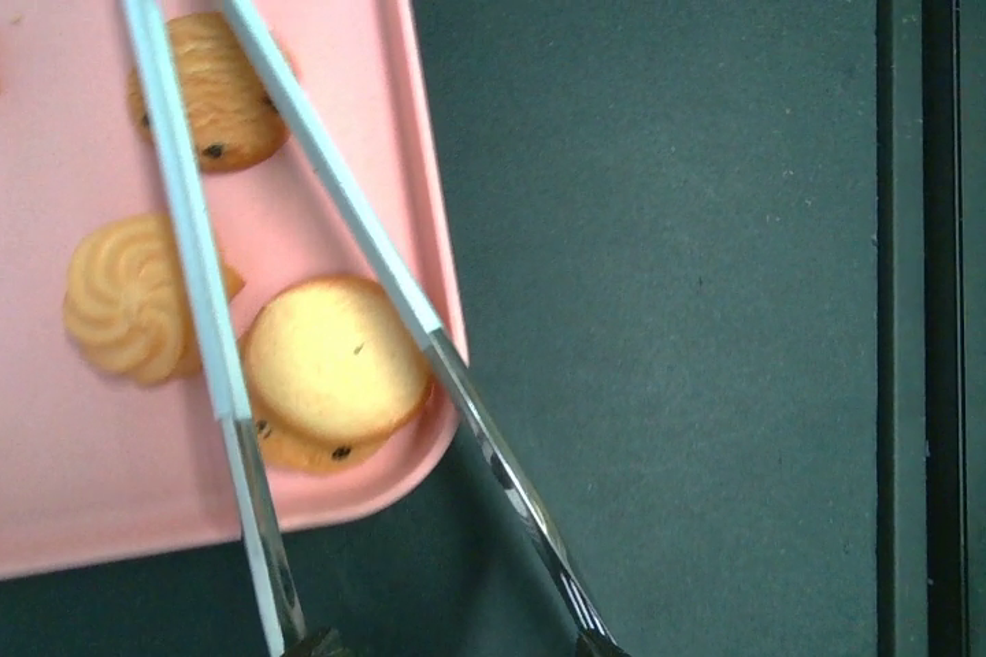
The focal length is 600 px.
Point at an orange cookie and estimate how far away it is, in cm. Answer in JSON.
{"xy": [238, 129], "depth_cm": 14.5}
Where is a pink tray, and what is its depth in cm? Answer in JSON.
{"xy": [60, 471], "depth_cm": 14.2}
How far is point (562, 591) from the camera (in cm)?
14.3
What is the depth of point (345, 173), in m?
0.144
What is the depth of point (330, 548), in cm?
14.4
